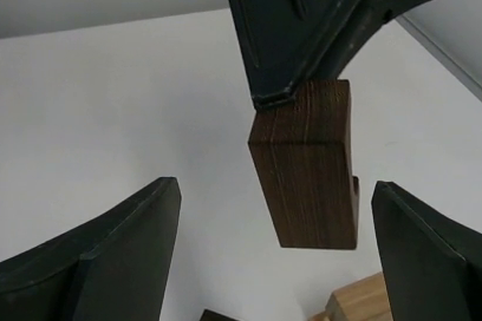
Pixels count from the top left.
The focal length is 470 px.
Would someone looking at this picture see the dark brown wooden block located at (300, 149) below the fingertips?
no
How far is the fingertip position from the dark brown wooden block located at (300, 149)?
2.0 centimeters
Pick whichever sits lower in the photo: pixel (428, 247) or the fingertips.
pixel (428, 247)
